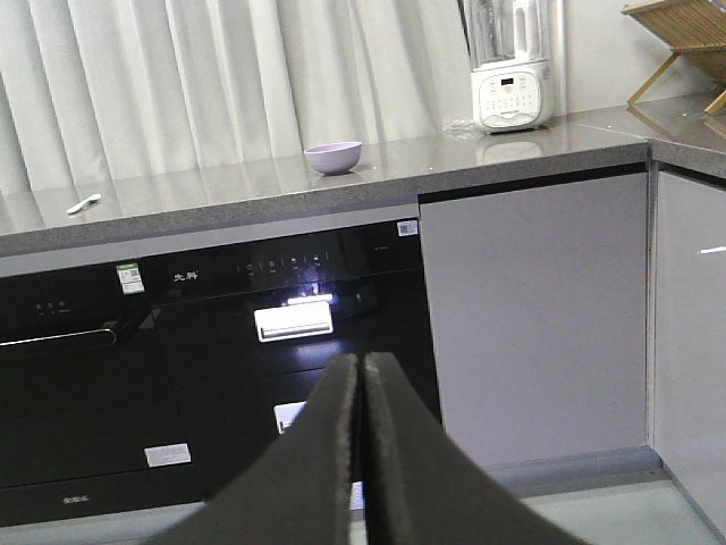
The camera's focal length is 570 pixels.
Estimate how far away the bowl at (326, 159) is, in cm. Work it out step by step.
Real size ≈ 11.9 cm
Edges: (309, 163), (360, 154)
Size in the image = √((360 − 309)² + (163 − 154)²) = 52 px
Depth = focal length × real size / size in the image = 570 × 11.9 / 52 = 130.4 cm
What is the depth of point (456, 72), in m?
1.672
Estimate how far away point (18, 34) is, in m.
1.616
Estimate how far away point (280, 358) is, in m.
1.264
